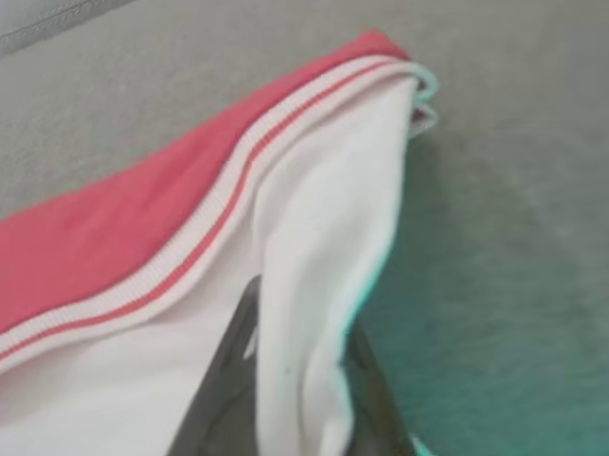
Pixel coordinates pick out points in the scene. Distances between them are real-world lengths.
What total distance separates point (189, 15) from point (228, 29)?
35mm

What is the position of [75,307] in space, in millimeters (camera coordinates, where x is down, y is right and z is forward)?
(19, -55, 126)

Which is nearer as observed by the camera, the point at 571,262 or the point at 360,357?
the point at 360,357

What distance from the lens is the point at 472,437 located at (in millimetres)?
96

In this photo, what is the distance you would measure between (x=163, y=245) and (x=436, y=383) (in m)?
0.070

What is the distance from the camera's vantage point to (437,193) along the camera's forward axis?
5.15 inches

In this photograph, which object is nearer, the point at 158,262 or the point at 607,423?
the point at 607,423

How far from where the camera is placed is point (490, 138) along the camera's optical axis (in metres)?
0.138

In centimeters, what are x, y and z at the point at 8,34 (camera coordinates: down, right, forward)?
(-16.8, -25.6, 45.4)

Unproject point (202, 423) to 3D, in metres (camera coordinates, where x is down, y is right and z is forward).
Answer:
(0.026, -0.014, 0.070)

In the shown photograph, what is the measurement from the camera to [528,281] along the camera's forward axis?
11.1 centimetres

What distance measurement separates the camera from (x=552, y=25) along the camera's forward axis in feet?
0.523

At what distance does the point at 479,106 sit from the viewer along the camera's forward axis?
0.146 m

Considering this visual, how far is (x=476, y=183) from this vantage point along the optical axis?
0.426 feet

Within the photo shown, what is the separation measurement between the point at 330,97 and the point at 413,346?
57 mm

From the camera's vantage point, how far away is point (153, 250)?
0.130 m

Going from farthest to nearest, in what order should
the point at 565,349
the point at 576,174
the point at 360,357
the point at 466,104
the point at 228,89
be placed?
the point at 228,89
the point at 466,104
the point at 576,174
the point at 565,349
the point at 360,357

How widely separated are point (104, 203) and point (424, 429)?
0.104m

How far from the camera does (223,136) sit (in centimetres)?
14.8

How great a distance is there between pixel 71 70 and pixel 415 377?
0.695 ft

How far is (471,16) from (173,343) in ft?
0.448

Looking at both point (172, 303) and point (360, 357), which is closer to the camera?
point (360, 357)

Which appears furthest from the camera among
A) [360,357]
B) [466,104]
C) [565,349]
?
[466,104]
